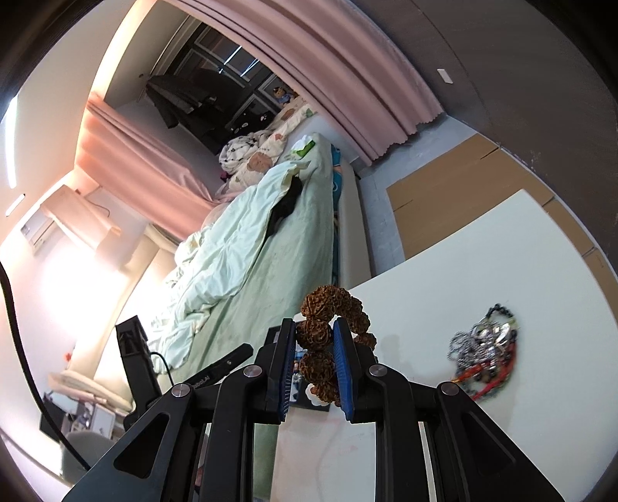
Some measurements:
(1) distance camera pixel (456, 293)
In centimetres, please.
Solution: 23.6 centimetres
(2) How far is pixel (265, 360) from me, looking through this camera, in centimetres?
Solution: 8.9 centimetres
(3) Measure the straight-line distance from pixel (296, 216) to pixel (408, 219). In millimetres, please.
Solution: 561 millimetres
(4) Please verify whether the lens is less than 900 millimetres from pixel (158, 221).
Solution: No
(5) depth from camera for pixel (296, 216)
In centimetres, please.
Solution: 77.9 centimetres
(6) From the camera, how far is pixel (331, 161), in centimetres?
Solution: 120.0 centimetres
